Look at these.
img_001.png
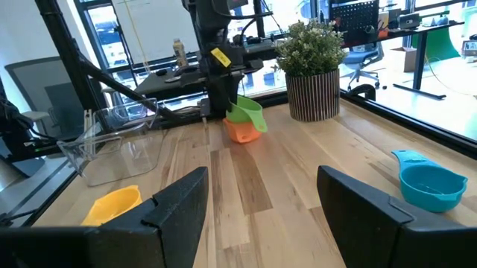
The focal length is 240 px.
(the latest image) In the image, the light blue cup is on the right.
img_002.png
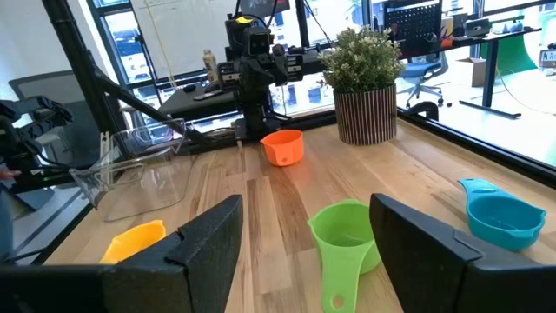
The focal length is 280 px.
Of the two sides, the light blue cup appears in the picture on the right.
